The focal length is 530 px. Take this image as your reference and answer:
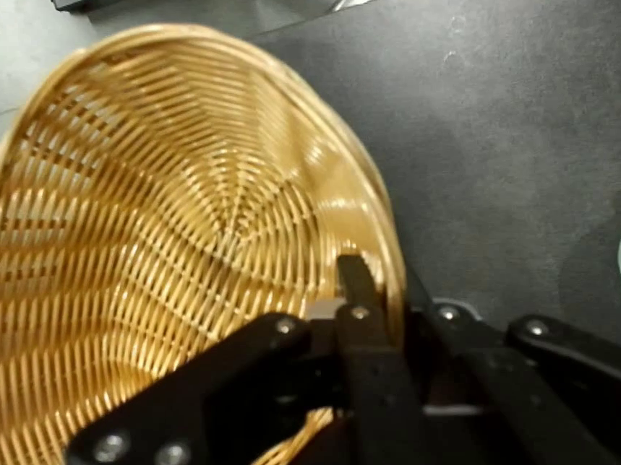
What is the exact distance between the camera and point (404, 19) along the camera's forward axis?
21.6 centimetres

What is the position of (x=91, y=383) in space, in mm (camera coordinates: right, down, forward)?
(-88, 61, 207)

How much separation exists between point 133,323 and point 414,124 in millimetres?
143

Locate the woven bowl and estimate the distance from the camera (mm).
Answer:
[157,267], 218 mm

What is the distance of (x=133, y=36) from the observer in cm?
16.7

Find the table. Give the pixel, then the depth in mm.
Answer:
(512, 123), 223 mm

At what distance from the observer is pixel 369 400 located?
90 mm

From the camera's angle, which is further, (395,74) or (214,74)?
(395,74)

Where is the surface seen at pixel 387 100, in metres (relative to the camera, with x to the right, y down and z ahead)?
(0.032, -0.055, 0.221)

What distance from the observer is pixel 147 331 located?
0.712 ft

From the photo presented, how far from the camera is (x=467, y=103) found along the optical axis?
0.726 feet

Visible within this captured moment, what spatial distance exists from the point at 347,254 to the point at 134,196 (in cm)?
9.8

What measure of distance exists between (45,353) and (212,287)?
0.224ft

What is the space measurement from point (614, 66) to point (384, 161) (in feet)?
0.316

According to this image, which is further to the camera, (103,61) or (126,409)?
(103,61)

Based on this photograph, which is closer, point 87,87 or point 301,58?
point 87,87

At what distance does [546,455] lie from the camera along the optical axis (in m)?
0.077

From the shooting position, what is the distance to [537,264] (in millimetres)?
233

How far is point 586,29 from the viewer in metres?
0.216
